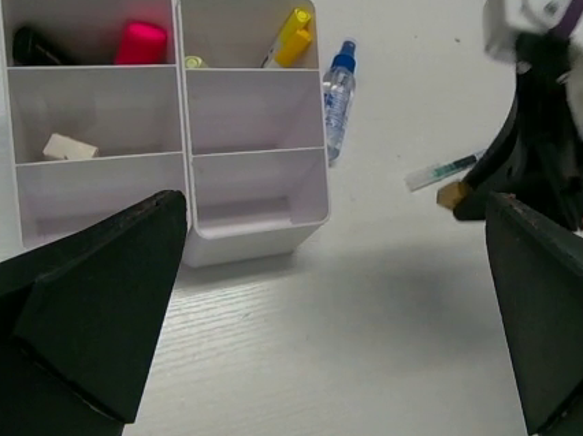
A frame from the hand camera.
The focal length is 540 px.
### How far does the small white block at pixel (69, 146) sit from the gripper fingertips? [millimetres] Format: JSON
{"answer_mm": 265}

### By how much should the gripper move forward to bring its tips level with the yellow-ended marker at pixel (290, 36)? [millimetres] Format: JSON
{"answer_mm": 223}

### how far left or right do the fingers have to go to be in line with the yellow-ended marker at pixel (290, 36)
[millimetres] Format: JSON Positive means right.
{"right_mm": -41}

